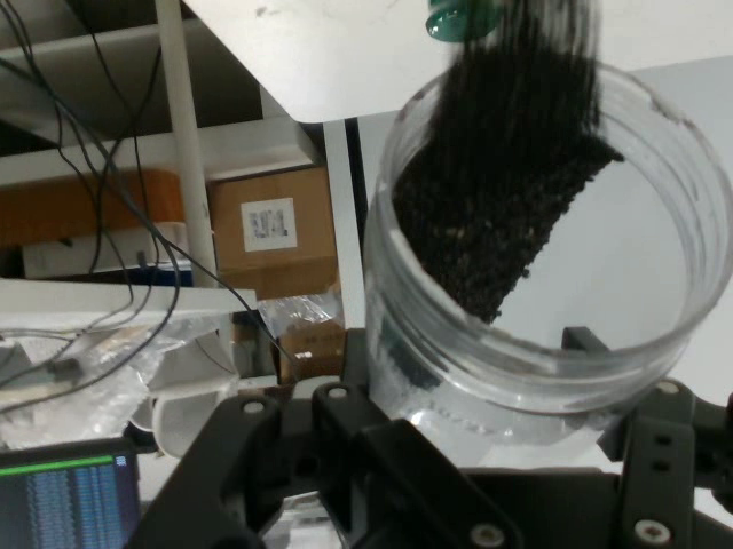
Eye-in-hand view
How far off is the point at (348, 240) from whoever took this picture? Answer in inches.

42.4 inches

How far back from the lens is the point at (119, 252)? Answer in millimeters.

1205 millimeters

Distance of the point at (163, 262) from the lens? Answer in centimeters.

116.2 centimeters

